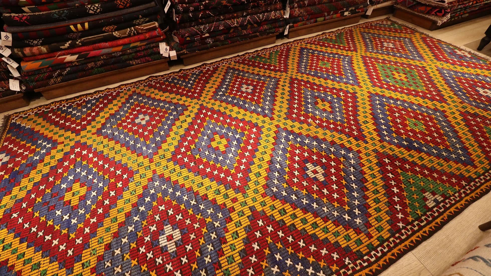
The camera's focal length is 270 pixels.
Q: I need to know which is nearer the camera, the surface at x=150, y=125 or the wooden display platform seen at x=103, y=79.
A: the surface at x=150, y=125
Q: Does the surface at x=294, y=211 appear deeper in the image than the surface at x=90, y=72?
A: no
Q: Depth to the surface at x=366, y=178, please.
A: around 1.08 meters
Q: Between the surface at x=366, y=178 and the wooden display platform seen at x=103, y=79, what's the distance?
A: around 1.44 meters
